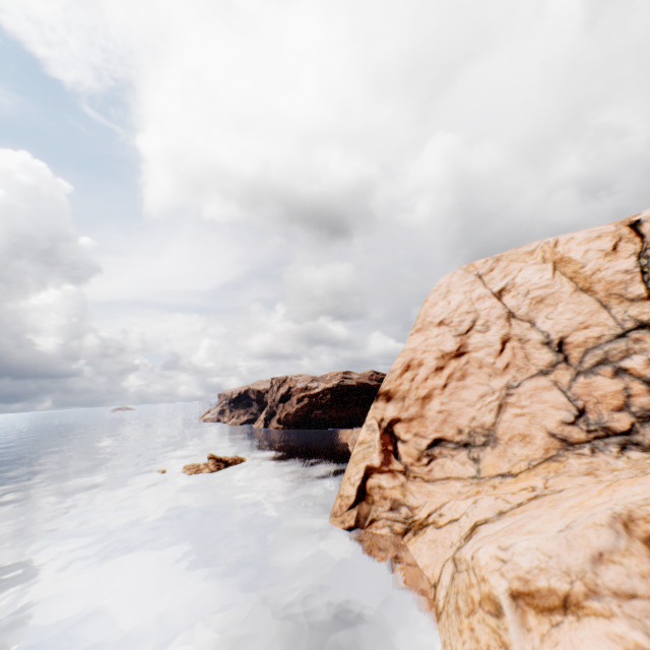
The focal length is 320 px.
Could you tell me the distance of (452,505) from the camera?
952 inches

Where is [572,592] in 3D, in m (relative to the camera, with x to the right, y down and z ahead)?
(8.30, 8.98, 10.91)

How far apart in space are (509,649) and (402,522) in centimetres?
1619

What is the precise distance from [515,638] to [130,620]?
1920 centimetres

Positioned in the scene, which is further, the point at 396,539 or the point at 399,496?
the point at 399,496

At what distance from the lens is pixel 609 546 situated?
37.5 ft

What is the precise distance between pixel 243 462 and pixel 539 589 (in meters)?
49.6

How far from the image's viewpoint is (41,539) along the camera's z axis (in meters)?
28.6

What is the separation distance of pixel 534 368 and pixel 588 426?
6.75m

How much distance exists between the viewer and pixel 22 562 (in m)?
24.8

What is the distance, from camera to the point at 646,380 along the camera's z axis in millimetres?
24844

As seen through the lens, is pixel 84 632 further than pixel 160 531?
No

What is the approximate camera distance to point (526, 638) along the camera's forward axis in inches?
430

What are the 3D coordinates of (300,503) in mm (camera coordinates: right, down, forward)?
(-2610, 18698, 34094)

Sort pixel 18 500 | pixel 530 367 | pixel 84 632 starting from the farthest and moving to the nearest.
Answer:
pixel 18 500 → pixel 530 367 → pixel 84 632

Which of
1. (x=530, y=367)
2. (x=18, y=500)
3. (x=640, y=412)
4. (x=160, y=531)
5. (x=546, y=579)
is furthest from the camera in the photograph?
(x=18, y=500)

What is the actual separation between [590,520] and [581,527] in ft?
1.78

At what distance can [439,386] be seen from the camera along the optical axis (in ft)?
121

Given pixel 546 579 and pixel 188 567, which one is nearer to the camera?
pixel 546 579

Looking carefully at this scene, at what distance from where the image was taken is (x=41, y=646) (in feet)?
53.2

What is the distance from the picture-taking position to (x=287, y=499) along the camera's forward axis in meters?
35.5

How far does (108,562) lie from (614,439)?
3913 centimetres

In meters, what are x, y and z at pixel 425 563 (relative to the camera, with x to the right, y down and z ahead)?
(6.53, 15.55, 21.22)
